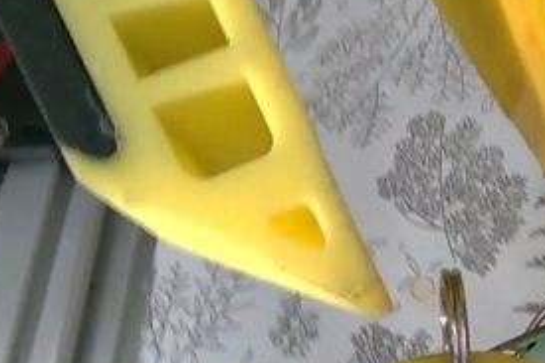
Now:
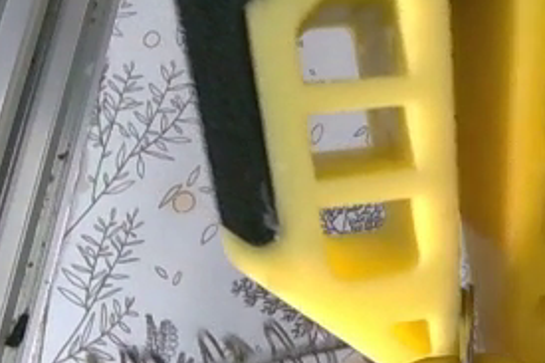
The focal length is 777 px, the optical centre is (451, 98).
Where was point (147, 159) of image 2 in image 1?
[201, 353]
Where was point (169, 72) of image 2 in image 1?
[213, 266]
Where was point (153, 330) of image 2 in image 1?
out of view
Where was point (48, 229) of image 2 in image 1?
out of view
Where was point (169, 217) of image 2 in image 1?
out of view
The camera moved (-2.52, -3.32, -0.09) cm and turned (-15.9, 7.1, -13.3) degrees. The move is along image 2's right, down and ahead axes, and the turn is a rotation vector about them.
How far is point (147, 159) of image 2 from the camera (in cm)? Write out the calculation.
Same point in image 1: (201, 353)
Lens distortion: small
Without the rotation = (201, 353) rotated by (15.9, -7.1, 13.3) degrees = (74, 62)
Parallax in y = 62 - 159 = -97 px
Pixels from centre = 62 - 98 = -36 px
Depth = (focal length × move down - pixels from centre × move ahead) / parallax = (777 × (-3.32) - (-36) × (-0.09)) / (-97) = (-2579.64 - 3.24) / (-97) = -2582.88 / (-97) = 26.6 cm
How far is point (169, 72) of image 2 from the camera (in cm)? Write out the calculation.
Same point in image 1: (213, 266)
Lens distortion: small
Without the rotation = (213, 266) rotated by (15.9, -7.1, 13.3) degrees = (98, -21)
Parallax in y = -21 - 72 = -93 px
Pixels from centre = -21 - 98 = -119 px
Depth = (focal length × move down - pixels from centre × move ahead) / parallax = (777 × (-3.32) - (-119) × (-0.09)) / (-93) = (-2579.64 - 10.71) / (-93) = -2590.35 / (-93) = 27.9 cm
